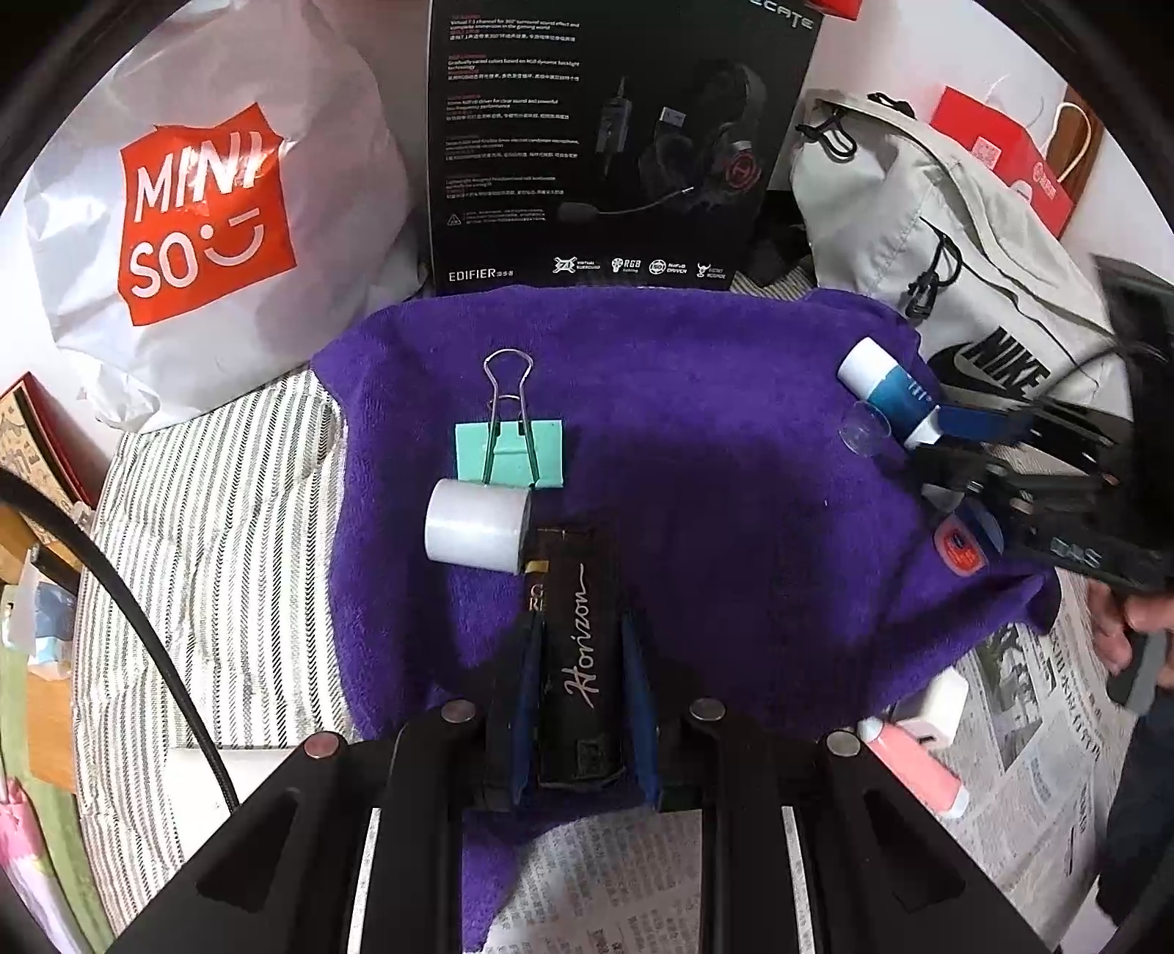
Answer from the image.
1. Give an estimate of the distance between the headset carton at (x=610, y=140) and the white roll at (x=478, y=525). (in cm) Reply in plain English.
The straight-line distance between the headset carton at (x=610, y=140) and the white roll at (x=478, y=525) is 21.4 centimetres.
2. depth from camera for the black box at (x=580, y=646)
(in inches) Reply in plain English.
Along the camera's viewing axis, the black box at (x=580, y=646) is 4.4 inches out.
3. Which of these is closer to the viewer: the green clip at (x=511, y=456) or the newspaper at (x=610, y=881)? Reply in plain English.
Out of the green clip at (x=511, y=456) and the newspaper at (x=610, y=881), closest to the camera is the newspaper.
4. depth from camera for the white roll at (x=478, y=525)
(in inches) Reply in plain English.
From where the picture was taken, the white roll at (x=478, y=525) is about 5.5 inches away.
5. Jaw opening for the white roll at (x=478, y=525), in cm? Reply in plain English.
The width of the white roll at (x=478, y=525) is 3.2 centimetres.
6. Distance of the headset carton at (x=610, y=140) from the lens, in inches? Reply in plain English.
From the viewpoint of this photo, the headset carton at (x=610, y=140) is 7.1 inches away.
